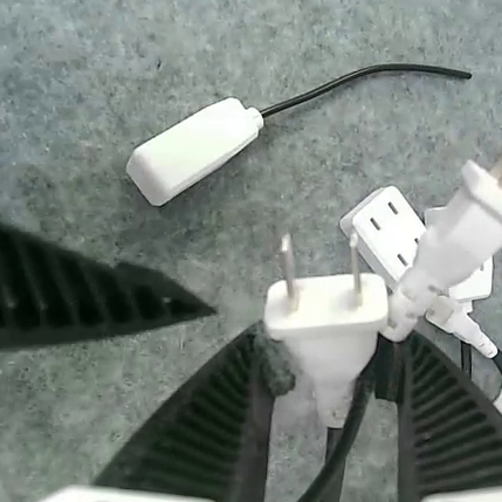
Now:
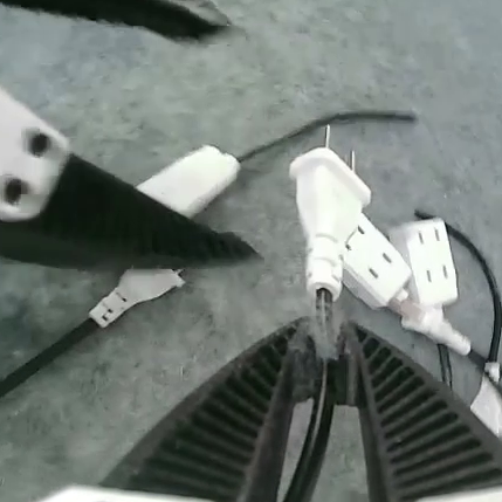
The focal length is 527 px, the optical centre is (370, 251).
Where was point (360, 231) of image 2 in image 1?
[393, 209]
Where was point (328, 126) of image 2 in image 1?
[370, 80]
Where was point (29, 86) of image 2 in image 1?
[33, 5]
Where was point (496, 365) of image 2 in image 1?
out of view
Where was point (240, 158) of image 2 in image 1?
[266, 112]
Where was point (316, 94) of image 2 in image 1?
[361, 40]
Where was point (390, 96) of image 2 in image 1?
[446, 51]
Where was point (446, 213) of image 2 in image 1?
hidden
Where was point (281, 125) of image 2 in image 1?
[317, 76]
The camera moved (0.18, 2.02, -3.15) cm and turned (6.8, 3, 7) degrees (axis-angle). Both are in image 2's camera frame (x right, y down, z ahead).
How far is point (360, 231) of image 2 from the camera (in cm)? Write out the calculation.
Match in image 1: (393, 209)
Lens distortion: small
Corrected for the turn = (393, 209) rotated by (-6.8, -3, -7) degrees = (364, 271)
Parallax in y = 271 − 231 = 40 px
Pixels from centre = 271 − 251 = 20 px
Depth = (focal length × move down − pixels from centre × move ahead) / parallax = (527 × 2.02 − 20 × (-3.15)) / 40 = (1064.54 − (-63)) / 40 = 1127.54 / 40 = 28.2 cm
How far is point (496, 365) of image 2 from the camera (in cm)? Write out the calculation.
Match in image 1: out of view, so can't triangulate
Estimated depth ≈ 31.6 cm
